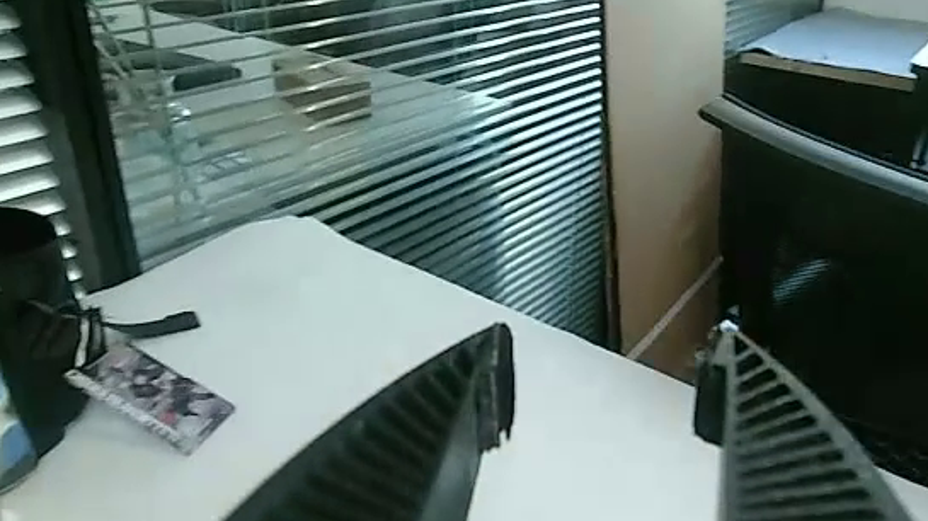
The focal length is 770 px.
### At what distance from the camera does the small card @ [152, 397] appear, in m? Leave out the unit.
0.529

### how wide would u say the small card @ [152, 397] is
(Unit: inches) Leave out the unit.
1.8

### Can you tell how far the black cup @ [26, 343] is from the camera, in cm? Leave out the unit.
48.0

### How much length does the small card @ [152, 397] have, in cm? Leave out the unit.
9.3

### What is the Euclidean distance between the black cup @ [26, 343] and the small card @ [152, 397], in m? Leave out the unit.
0.085

